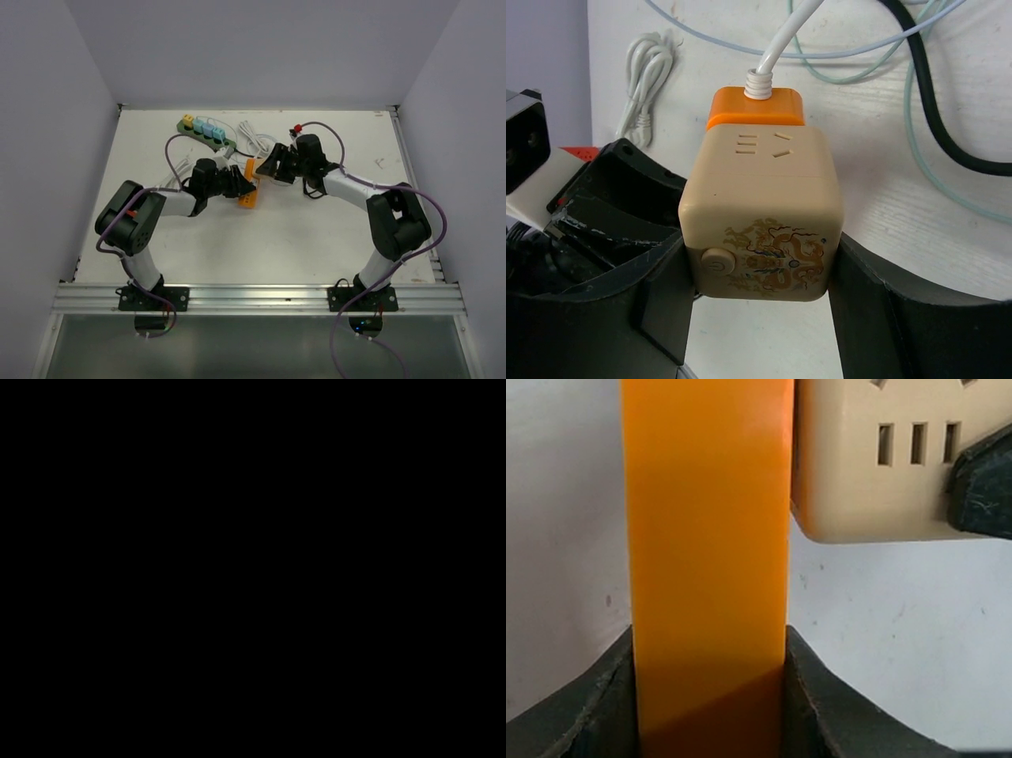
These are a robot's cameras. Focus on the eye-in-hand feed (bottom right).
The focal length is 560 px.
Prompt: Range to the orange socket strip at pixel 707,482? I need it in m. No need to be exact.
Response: Approximately 0.10 m.

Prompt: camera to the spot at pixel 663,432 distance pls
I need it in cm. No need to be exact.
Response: Approximately 9 cm.

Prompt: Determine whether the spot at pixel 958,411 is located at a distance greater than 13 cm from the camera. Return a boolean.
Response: False

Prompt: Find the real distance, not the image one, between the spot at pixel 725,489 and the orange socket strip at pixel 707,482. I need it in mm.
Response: Approximately 3 mm.

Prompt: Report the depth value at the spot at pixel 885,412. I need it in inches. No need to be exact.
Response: Approximately 4 in.

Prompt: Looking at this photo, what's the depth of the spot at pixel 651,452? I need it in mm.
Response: Approximately 96 mm.

